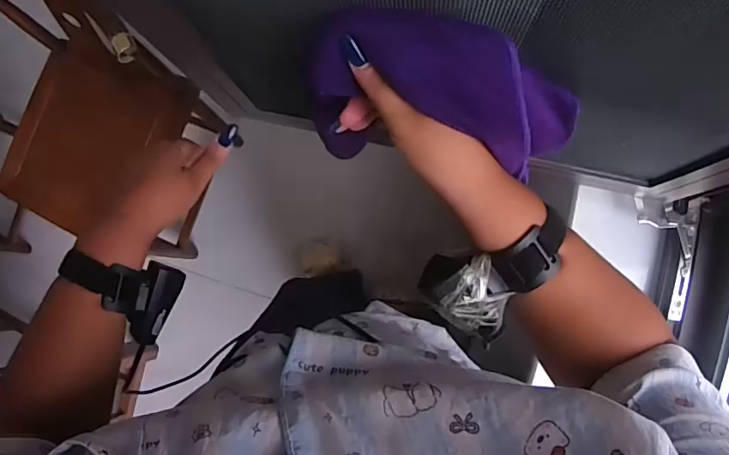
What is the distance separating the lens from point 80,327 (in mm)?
336

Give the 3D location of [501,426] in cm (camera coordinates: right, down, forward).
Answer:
(6.7, 9.7, 23.6)

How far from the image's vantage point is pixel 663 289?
1.905 feet

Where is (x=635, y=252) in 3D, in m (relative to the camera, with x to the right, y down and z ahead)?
(0.349, 0.042, 0.617)

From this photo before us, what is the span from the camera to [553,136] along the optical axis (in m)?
0.337

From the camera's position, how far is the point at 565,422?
0.216m

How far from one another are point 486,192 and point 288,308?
2.067 ft

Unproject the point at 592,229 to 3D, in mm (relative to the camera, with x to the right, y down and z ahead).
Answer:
(286, 11, 622)

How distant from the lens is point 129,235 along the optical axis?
1.248 feet

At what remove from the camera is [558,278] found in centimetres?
32.9

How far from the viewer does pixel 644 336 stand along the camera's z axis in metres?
0.327

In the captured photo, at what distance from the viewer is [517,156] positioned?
33.4 centimetres

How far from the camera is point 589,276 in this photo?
33.4 cm

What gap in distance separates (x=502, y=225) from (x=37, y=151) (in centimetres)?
112.9
